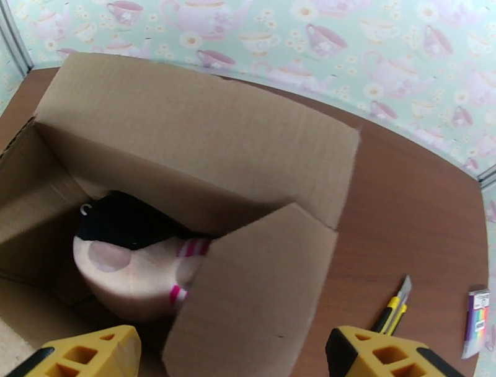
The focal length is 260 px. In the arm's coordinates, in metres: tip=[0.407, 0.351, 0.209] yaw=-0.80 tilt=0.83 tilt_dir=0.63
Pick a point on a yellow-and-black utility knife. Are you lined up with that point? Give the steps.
Yellow-and-black utility knife: at (392, 305)
Going straight down, the gripper lands at: (215, 312)
Gap right in the picture ≈ 0.233 m
Gap up in the picture ≈ -0.013 m (measured parallel to the ground, though from here the point appears above the landing spot)
Picture right, in the arm's axes = (cos(yaw), sin(yaw)) = (cos(-0.80), sin(-0.80)) = (0.697, -0.717)
Picture up, in the arm's axes = (-sin(yaw), cos(yaw)) = (0.717, 0.697)
Move = gap right × picture right + gap up × picture up = 0.233 × (0.697, -0.717) + (-0.013) × (0.717, 0.697) = (0.153, -0.176) m
Target = tip + move = (0.407, 0.351) + (0.153, -0.176) = (0.560, 0.175) m
Distance to move = √(0.153² + (-0.176)²) = 0.233 m
Lined up (within 0.02 m)? 0.233 ≥ 0.02, so no
